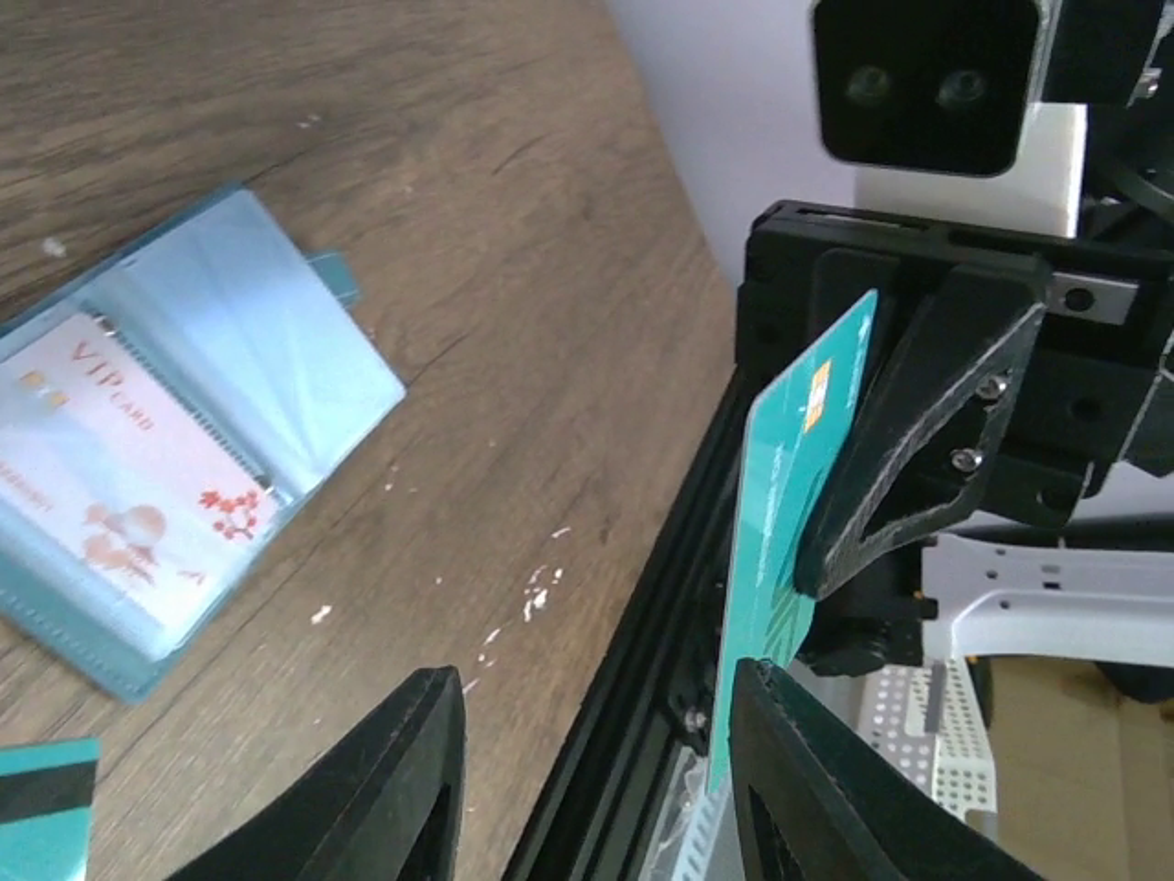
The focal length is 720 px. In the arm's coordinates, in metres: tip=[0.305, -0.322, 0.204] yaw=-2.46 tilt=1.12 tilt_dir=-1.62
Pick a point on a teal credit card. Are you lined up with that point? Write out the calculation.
Teal credit card: pixel (795, 498)
Where the gripper would land, going straight down: (61, 689)
Gap right in the picture ≈ 0.036 m
Gap up in the picture ≈ 0.033 m
Picture right, in the arm's axes = (cos(yaw), sin(yaw)) = (cos(-2.46), sin(-2.46)) = (-0.777, -0.630)
Picture up, in the arm's axes = (-sin(yaw), cos(yaw)) = (0.630, -0.777)
Move = gap right × picture right + gap up × picture up = 0.036 × (-0.777, -0.630) + 0.033 × (0.630, -0.777) = (-0.007, -0.048) m
New position = tip + move = (0.305, -0.322) + (-0.007, -0.048) = (0.298, -0.370) m
Distance to move = √((-0.007)² + (-0.048)²) = 0.049 m
Lined up (within 0.02 m)? 0.049 ≥ 0.02, so no
